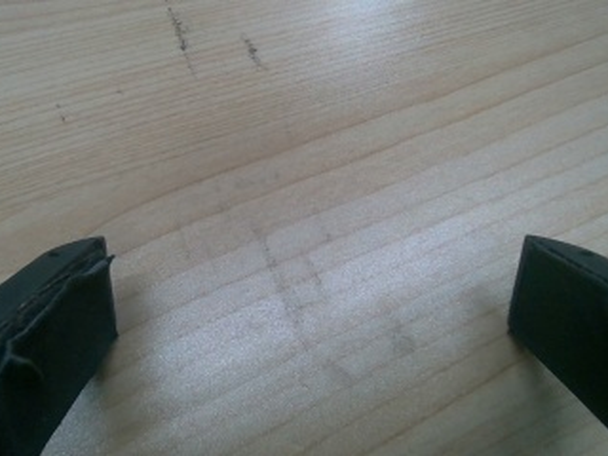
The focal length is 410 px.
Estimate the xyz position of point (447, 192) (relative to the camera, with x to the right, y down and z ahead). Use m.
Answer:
(0.039, -0.010, 0.118)

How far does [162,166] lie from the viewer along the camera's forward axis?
0.376 feet

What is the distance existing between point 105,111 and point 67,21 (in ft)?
0.153

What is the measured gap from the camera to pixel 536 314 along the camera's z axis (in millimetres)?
84

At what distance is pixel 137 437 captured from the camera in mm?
84

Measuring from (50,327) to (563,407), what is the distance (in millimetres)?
105

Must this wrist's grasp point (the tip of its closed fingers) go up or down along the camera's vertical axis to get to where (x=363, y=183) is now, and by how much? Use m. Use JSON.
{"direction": "up", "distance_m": 0.020}

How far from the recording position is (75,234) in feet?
0.340

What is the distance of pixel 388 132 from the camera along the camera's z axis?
0.412ft

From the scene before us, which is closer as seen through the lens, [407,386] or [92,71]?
[407,386]

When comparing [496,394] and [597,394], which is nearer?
[597,394]

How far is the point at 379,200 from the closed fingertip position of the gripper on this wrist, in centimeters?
2.6

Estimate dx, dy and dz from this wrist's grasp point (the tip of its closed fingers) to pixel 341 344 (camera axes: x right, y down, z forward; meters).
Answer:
(0.009, 0.020, -0.017)

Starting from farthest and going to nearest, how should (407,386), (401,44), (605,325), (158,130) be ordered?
(401,44)
(158,130)
(407,386)
(605,325)

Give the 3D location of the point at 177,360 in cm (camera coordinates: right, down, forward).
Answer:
(-2.9, 3.0, 9.2)

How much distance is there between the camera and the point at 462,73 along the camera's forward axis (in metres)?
0.139

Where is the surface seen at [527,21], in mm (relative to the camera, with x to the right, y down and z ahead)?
(78, -73, 152)

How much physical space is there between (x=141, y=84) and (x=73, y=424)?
0.099m

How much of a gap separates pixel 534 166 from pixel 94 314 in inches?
4.78

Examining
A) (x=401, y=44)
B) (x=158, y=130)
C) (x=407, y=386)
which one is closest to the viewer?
(x=407, y=386)

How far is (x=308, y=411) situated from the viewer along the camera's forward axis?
0.090m

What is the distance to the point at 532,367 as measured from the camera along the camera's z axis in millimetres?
98

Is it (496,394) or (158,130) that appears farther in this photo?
(158,130)

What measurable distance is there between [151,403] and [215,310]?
0.025 metres

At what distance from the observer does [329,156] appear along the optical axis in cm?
12.0

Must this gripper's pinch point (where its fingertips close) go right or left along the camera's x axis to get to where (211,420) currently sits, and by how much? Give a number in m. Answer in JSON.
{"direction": "left", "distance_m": 0.020}

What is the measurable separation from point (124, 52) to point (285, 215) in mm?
82
